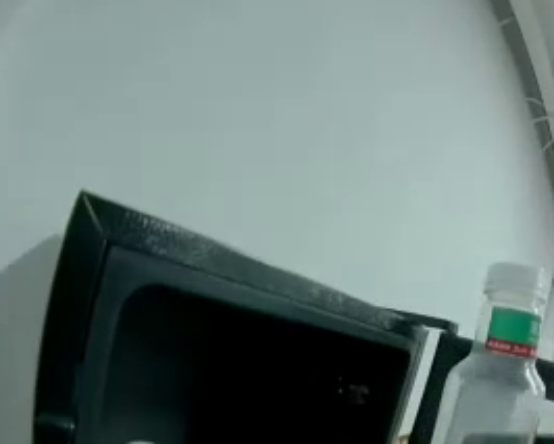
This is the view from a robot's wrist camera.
Find the difference in distance from the camera, the point at column 228, row 155 versus the point at column 515, row 388. Answer in millimetres. -> That's about 456 mm.
Find the difference in distance from the camera, the point at column 525, row 78 versus the point at column 496, row 436. Answer in millimetres. -> That's about 1533 mm.
Find the difference in distance from the camera, the point at column 207, row 130 versus the point at column 92, row 267. Answer in millimetres. -> That's about 408 mm.
The point at column 211, row 153 — depth? Answer in millimetres. -> It's about 563 mm away.
Work out how far the point at column 211, row 153 is from the point at column 92, row 267. Answer in millimetres. -> They're about 435 mm apart.
